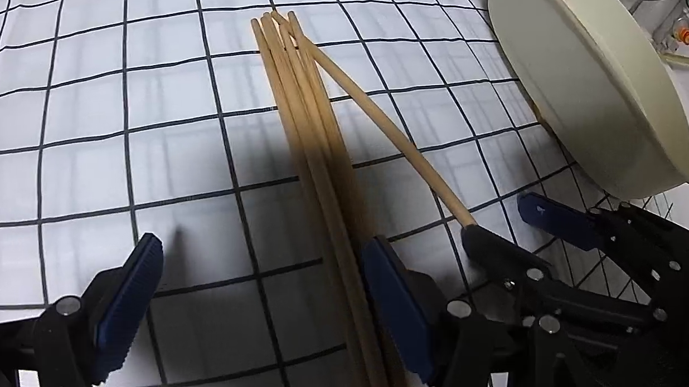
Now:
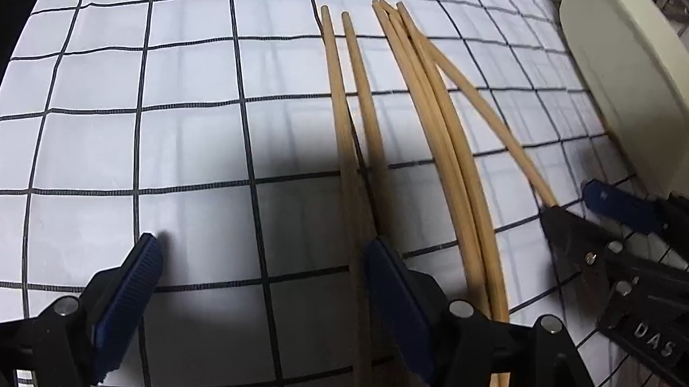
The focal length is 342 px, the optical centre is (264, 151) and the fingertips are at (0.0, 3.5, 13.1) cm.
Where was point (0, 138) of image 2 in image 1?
out of view
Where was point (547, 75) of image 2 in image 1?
[464, 68]
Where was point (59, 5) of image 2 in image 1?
out of view
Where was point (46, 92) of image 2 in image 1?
out of view
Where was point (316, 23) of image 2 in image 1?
[203, 45]
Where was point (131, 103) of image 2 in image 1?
[38, 141]
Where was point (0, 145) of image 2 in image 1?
out of view
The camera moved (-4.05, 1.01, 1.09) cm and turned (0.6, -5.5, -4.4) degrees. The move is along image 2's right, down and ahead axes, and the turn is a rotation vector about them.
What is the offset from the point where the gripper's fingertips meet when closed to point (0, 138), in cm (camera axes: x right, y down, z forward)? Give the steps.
In image 1: out of view, so can't triangulate
Depth by eye: about 12.6 cm
Right of the camera: about -12.4 cm
Down from the camera: about -0.6 cm
Offset = (right, down, depth) - fingertips = (-12.4, -0.6, 12.6) - (0.0, 3.5, 13.1) = (-12.4, -4.1, -0.5) cm
Would the fingertips close on that exact spot? no
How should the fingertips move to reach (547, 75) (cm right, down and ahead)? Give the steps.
In image 1: (464, 68)
Lens distortion: too large to triangulate
Depth by eye: about 17.7 cm
Right of the camera: about 20.2 cm
Down from the camera: about -5.4 cm
Offset = (right, down, depth) - fingertips = (20.2, -5.4, 17.7) - (0.0, 3.5, 13.1) = (20.2, -8.9, 4.6) cm
Would the fingertips close on that exact spot? no
